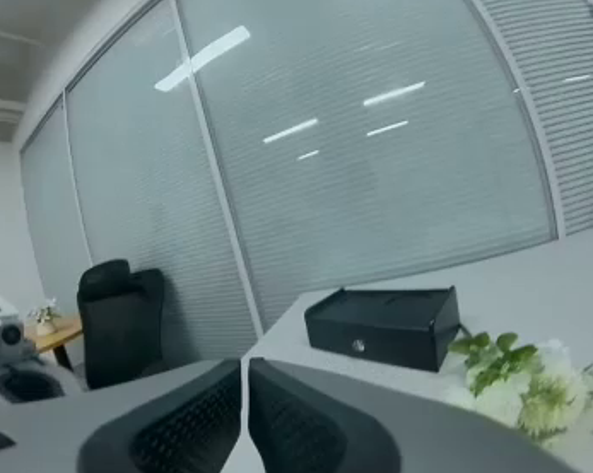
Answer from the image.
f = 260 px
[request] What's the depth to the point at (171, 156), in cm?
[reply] 103.0 cm
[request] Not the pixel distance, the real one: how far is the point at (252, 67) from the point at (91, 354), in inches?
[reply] 56.9 in
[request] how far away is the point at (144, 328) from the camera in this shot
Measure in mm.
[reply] 991 mm
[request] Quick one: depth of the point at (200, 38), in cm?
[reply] 91.6 cm
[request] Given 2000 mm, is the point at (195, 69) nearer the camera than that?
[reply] yes
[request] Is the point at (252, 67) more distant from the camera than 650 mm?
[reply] yes
